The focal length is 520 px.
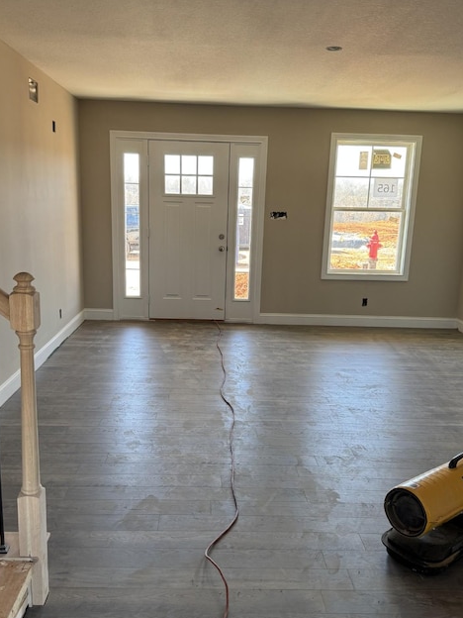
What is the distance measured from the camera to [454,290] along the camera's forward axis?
6550 millimetres

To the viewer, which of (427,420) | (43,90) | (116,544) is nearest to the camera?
(116,544)

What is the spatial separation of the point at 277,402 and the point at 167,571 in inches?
78.9

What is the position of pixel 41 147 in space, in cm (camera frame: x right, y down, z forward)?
(-168, -142, 464)

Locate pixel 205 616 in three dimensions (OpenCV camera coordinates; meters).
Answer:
(-0.09, 1.11, 1.86)

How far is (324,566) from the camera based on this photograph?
215 centimetres

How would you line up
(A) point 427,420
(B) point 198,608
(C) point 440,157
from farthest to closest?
(C) point 440,157 > (A) point 427,420 > (B) point 198,608

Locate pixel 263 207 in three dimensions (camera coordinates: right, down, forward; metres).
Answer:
(0.38, -1.20, 6.28)

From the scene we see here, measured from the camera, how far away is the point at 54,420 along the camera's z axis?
11.4 ft

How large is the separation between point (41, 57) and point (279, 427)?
11.0ft

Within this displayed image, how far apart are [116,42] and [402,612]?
3673 mm

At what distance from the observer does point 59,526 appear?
2338 mm

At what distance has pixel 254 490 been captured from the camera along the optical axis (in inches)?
107

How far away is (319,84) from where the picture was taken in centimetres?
477

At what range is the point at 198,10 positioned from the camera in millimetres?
2972

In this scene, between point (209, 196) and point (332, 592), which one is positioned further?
point (209, 196)

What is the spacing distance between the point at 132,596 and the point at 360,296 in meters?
5.15

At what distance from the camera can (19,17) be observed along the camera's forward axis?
3.17 meters

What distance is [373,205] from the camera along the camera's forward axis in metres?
6.37

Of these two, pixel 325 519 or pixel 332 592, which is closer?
pixel 332 592

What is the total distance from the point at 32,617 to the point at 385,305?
5534 millimetres

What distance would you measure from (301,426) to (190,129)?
13.0ft

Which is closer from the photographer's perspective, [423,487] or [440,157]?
[423,487]
